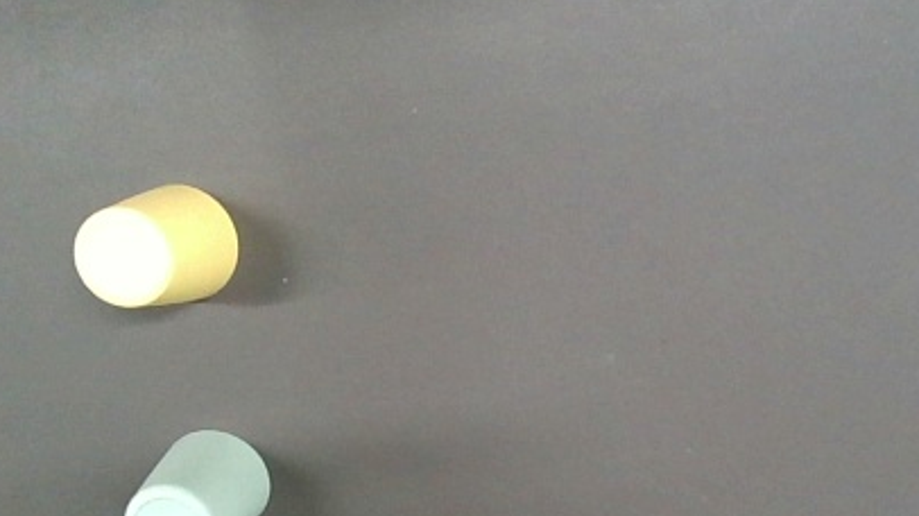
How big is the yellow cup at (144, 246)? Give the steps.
Real span ≈ 10.1 cm
Edges: (74, 253), (237, 239)
Span in pixels = √((237 - 74)² + (253 - 239)²) = 164 px
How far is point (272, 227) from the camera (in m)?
0.571
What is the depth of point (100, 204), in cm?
56.6
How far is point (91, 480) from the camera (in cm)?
61.7
